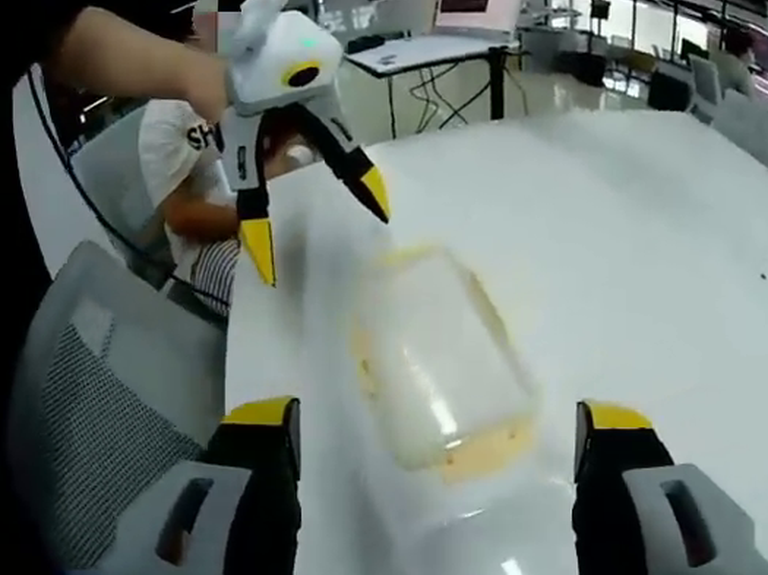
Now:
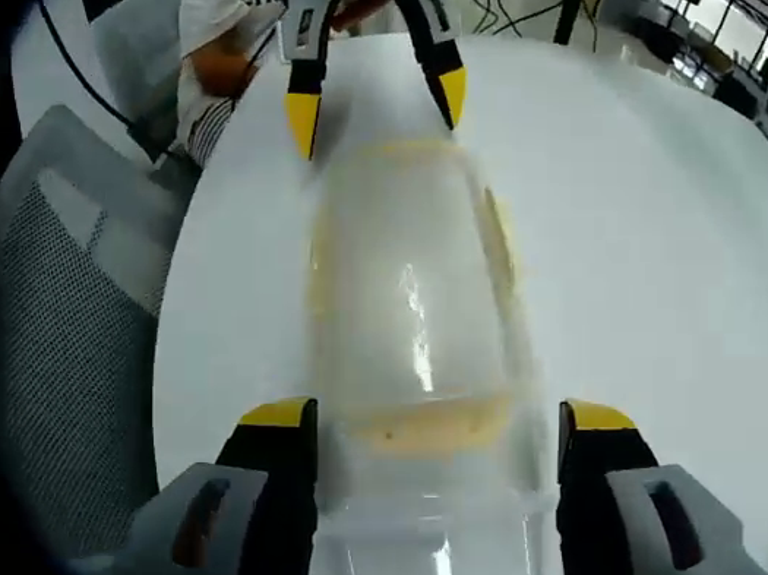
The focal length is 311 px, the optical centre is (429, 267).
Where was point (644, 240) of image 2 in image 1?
[601, 265]
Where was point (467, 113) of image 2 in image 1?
[435, 214]
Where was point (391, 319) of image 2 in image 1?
[424, 383]
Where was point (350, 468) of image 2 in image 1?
[424, 500]
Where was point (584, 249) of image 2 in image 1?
[553, 290]
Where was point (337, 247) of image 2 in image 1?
[368, 343]
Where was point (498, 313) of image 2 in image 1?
[501, 357]
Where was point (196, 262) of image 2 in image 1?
[251, 378]
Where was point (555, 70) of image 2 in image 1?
[495, 150]
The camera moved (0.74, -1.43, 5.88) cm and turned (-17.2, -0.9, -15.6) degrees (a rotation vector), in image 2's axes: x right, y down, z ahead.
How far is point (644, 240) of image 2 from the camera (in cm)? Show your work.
Match in image 1: (601, 265)
Lens distortion: too large to triangulate
Estimated depth ≈ 20.2 cm
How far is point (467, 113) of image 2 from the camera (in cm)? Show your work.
Match in image 1: (435, 214)
Lens distortion: too large to triangulate
Estimated depth ≈ 25.6 cm
